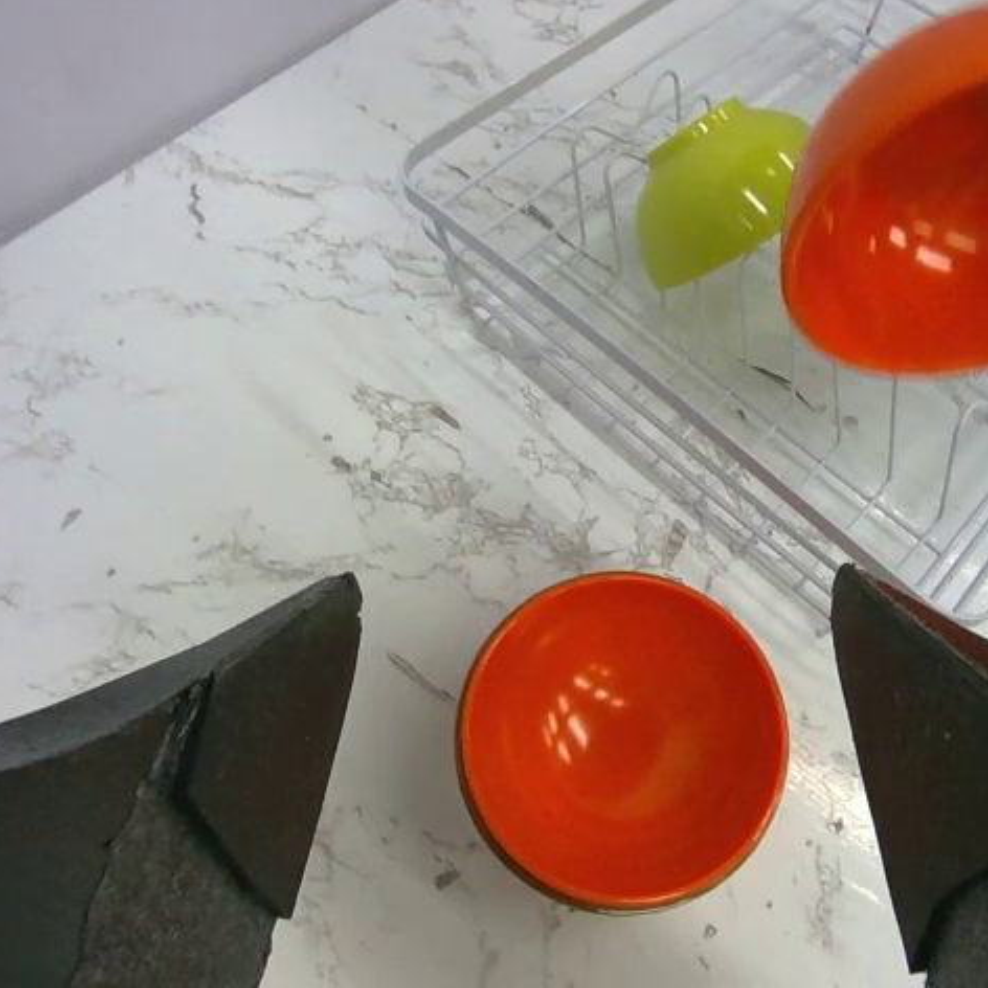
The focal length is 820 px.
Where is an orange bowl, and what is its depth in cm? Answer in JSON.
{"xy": [624, 742], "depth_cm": 30.0}
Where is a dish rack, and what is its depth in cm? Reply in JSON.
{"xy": [936, 484], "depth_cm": 43.4}
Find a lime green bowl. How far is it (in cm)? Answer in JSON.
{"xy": [719, 181], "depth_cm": 37.7}
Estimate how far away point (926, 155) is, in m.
0.236
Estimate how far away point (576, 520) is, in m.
0.412
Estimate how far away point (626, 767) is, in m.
0.296
